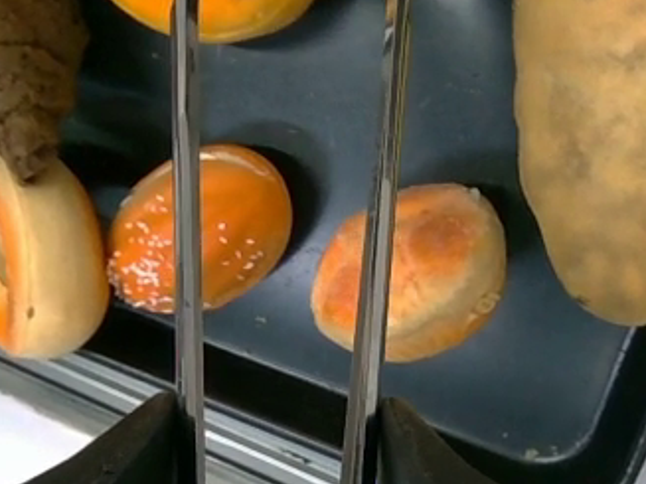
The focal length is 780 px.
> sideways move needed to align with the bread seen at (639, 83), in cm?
About 9.2 centimetres right.
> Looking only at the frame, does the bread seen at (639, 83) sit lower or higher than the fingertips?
In the frame, the bread seen at (639, 83) appears higher than the fingertips.
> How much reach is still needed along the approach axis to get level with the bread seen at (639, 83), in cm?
9.5 centimetres more.
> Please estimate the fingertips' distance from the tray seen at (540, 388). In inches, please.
roughly 6.3 inches
